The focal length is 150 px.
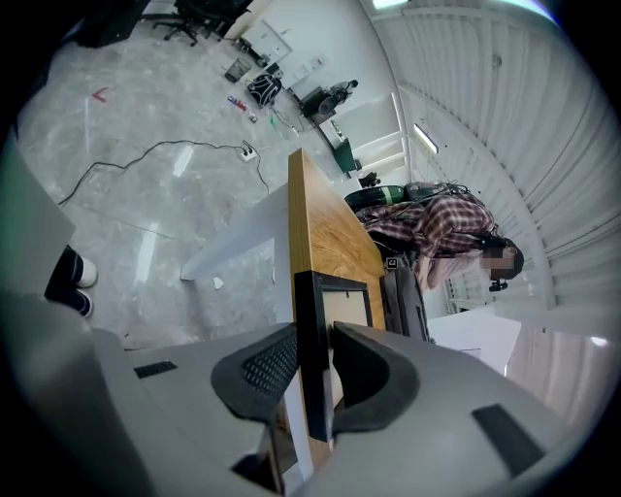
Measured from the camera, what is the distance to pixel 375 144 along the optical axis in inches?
174.34

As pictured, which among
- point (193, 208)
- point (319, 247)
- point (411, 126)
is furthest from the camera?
point (411, 126)

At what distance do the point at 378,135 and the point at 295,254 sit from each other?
608.4 cm

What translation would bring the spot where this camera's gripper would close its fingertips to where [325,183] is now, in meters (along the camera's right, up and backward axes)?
(0.023, 0.153, -0.104)

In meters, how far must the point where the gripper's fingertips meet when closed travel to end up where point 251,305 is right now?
0.919

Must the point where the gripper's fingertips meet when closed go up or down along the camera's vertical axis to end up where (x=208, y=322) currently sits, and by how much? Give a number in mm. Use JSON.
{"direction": "down", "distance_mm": 328}

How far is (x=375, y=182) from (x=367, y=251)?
19.916ft

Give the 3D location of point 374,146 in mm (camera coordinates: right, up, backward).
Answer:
(2166, 3821, -4507)

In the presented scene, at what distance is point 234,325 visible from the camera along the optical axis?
2.427ft

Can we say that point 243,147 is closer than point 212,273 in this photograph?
No

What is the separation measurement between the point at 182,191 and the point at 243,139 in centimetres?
86.4

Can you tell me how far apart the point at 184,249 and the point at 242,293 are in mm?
415

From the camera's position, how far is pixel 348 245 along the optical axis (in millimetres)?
231

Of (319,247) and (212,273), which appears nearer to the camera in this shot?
(319,247)

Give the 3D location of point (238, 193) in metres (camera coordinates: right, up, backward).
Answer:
(-0.569, 0.419, -0.975)

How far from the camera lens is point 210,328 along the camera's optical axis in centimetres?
62.0

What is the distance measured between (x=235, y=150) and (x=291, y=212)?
1340 millimetres

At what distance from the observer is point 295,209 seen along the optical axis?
145mm

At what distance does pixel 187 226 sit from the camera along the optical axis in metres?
0.640

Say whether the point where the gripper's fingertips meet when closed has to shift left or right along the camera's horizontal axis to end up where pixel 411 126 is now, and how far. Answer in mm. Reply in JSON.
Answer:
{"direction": "right", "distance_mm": 3068}

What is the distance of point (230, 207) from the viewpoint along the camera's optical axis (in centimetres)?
90.1

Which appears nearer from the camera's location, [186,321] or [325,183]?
[325,183]

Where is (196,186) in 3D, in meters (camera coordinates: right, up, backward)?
(-0.718, 0.384, -0.705)

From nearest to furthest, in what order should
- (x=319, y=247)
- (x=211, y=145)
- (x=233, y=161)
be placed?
1. (x=319, y=247)
2. (x=211, y=145)
3. (x=233, y=161)

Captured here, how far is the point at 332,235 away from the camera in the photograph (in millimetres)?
178

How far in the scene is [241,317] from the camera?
0.789m

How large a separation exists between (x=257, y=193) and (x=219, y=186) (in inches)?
13.65
